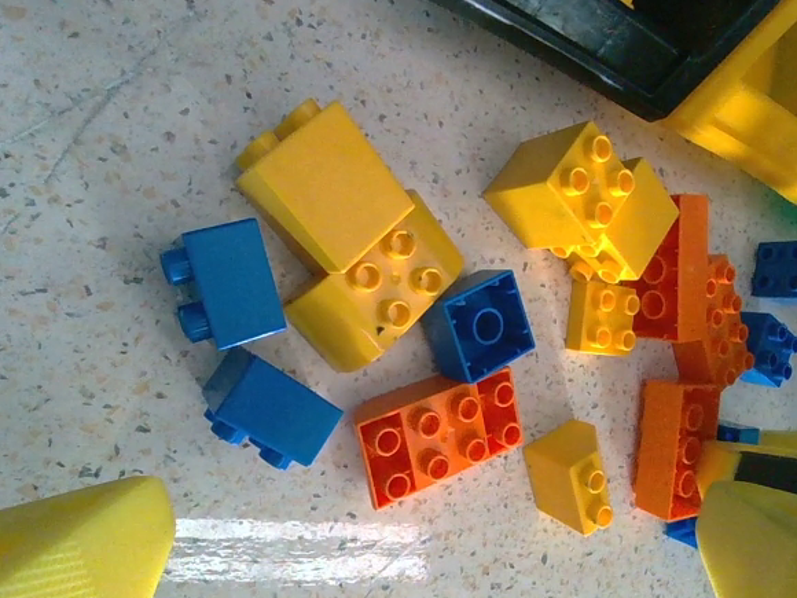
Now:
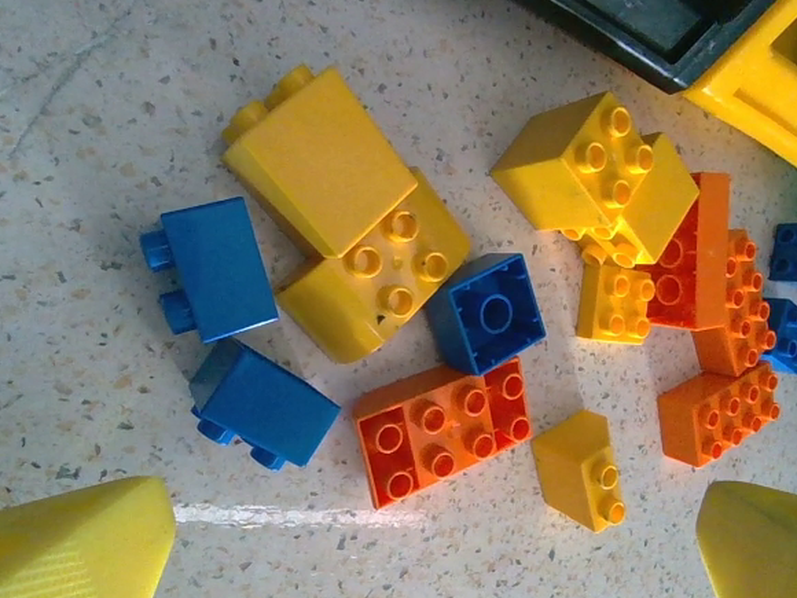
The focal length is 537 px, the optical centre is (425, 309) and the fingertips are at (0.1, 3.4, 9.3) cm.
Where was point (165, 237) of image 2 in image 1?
[186, 254]
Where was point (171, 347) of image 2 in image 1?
[186, 355]
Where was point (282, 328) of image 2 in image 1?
[289, 338]
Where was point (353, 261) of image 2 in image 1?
[355, 277]
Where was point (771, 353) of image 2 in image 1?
[751, 368]
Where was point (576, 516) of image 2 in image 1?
[566, 520]
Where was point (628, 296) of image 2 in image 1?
[614, 310]
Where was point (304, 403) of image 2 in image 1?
[309, 408]
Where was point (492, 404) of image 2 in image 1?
[485, 411]
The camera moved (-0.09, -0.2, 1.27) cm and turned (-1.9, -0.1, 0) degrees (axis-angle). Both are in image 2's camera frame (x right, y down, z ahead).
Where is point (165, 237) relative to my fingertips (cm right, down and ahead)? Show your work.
Same point in image 1: (186, 254)
Lens distortion: small
With the camera's turn undone = (186, 254) rotated by (1.9, 0.1, 0) degrees = (186, 236)
Disparity in x = 186 - 165 = 21 px
Pixels from centre = 186 - 425 = -239 px
Depth = (focal length * move right - pixels from centre * move ahead) / disparity = (537 * (-0.09) - (-239) * 1.27) / 21 = (-48.33 - (-303.53)) / 21 = 255.2 / 21 = 12.2 cm
Right of the camera = (x - centre x) * depth / focal length = (165 - 425) * 12.2 / 537 = -5.9 cm
Down from the camera = (y - centre y) * depth / focal length = (237 - 309) * 12.2 / 537 = -1.6 cm
Offset = (right, down, depth) - fingertips = (-5.9, -1.6, 12.2) - (0.1, 3.4, 9.3) = (-6.0, -5.0, 2.9) cm
If I closed now, would that point be between the fingertips? no
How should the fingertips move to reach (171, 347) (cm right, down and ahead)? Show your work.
Same point in image 1: (186, 355)
Lens distortion: small
With the camera's turn undone = (186, 355) rotated by (1.9, 0.1, 0) degrees = (188, 337)
Disparity in x = 188 - 171 = 17 px
Pixels from centre = 188 - 425 = -237 px
Depth = (focal length * move right - pixels from centre * move ahead) / disparity = (537 * (-0.09) - (-237) * 1.27) / 17 = (-48.33 - (-300.99)) / 17 = 252.66 / 17 = 14.9 cm
Right of the camera = (x - centre x) * depth / focal length = (171 - 425) * 14.9 / 537 = -7.0 cm
Down from the camera = (y - centre y) * depth / focal length = (347 - 309) * 14.9 / 537 = 1.1 cm
Offset = (right, down, depth) - fingertips = (-7.0, 1.1, 14.9) - (0.1, 3.4, 9.3) = (-7.1, -2.3, 5.6) cm
If I closed now, would that point be between the fingertips? no
